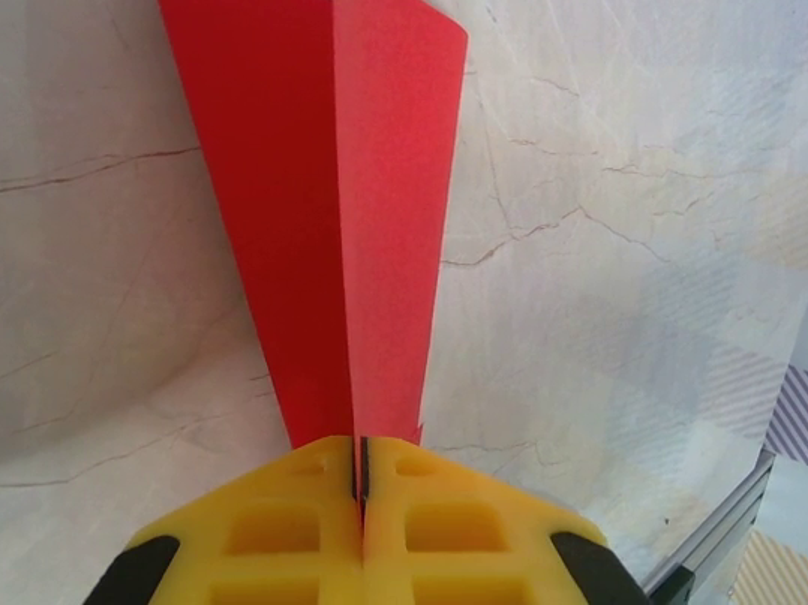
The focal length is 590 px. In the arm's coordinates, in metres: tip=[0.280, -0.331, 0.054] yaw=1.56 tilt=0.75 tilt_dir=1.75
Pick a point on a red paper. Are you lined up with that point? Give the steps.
Red paper: at (321, 154)
Where the gripper would land if lowered straight down: (241, 384)
Offset right in the image ≈ 0.017 m
Offset up in the image ≈ 0.045 m
Image right, in the arm's axes = (cos(yaw), sin(yaw)) = (cos(1.56), sin(1.56)) = (0.011, 1.000)
Image up, in the arm's axes = (-sin(yaw), cos(yaw)) = (-1.000, 0.011)
Move = offset right × image right + offset up × image up = 0.017 × (0.011, 1.000) + 0.045 × (-1.000, 0.011) = (-0.045, 0.017) m
Target = tip + move = (0.280, -0.331) + (-0.045, 0.017) = (0.235, -0.314) m
Length of the move = √((-0.045)² + 0.017²) = 0.048 m
Lined up (within 0.02 m)? 0.048 ≥ 0.02, so no
